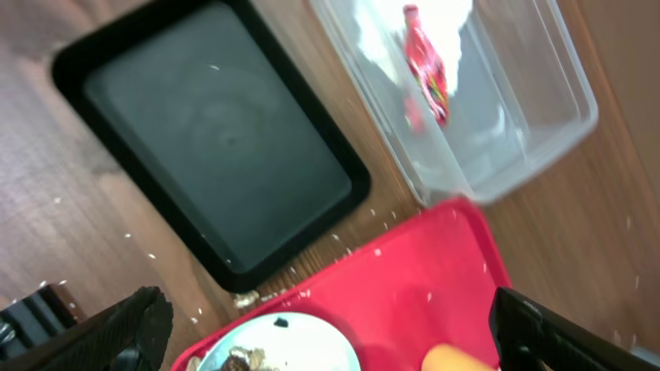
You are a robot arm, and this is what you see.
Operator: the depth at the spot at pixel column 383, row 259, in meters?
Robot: I'd estimate 0.398m.
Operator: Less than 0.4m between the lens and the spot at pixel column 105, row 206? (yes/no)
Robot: Yes
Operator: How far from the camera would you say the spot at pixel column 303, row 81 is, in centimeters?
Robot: Roughly 35.6cm from the viewpoint.
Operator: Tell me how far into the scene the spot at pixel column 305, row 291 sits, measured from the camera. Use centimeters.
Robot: It's about 37.4cm away.
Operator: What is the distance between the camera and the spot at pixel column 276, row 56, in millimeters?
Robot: About 354mm.
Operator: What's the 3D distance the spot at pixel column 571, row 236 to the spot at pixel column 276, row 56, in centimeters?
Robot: I'd say 47.3cm.
